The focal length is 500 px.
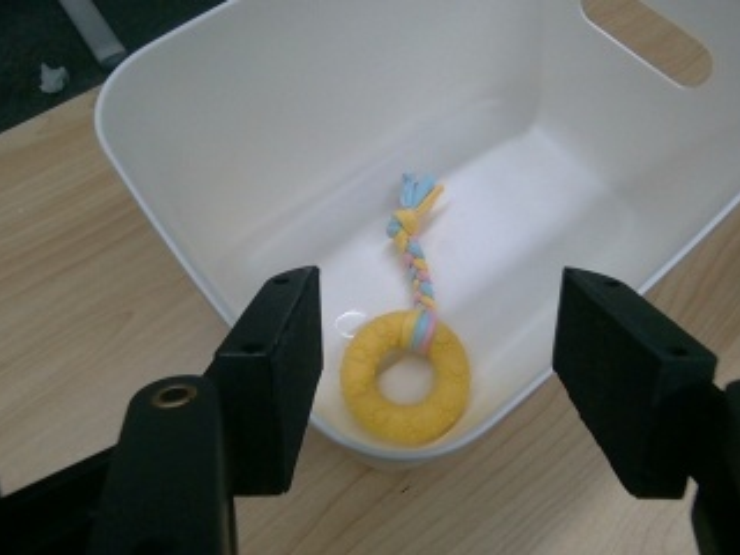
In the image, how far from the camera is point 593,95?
0.304m

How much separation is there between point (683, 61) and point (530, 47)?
16.3 centimetres

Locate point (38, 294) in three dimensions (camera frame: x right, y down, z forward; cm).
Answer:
(-19.8, 1.0, 30.6)

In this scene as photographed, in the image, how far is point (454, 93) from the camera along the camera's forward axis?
337 mm

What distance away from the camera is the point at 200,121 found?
0.223 meters

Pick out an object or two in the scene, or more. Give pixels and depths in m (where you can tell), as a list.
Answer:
- white bin [248, 128]: 0.249 m
- yellow ring toy [405, 375]

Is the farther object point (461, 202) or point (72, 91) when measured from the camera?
point (72, 91)

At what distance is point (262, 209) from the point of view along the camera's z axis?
0.296 m

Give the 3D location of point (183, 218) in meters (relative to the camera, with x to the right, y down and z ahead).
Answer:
(-0.087, -0.028, 0.240)

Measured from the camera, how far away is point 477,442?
0.889 feet

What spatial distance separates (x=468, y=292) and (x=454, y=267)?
19 mm

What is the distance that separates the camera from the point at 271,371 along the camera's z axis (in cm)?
7.2

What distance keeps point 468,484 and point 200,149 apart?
0.703 ft

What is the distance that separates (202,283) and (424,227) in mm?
195

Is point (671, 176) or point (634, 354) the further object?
point (671, 176)

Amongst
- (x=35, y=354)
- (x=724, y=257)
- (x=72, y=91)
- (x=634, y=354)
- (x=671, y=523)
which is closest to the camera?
(x=634, y=354)

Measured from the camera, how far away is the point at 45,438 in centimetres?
27.2

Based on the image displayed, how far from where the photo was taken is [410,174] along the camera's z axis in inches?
12.74
